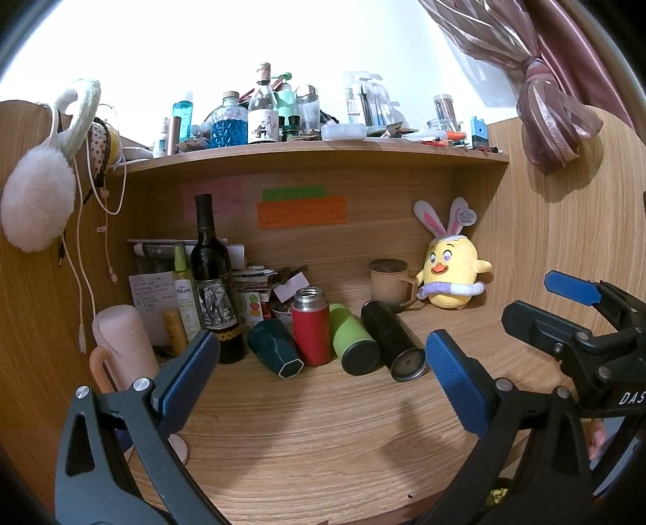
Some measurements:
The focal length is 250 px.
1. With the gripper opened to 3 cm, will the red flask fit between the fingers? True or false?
False
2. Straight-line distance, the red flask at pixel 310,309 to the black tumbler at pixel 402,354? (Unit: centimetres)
About 15.3 cm, straight-line.
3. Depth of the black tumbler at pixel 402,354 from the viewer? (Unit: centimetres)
Around 32.4 cm.
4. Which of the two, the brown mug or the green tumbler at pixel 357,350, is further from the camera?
the brown mug
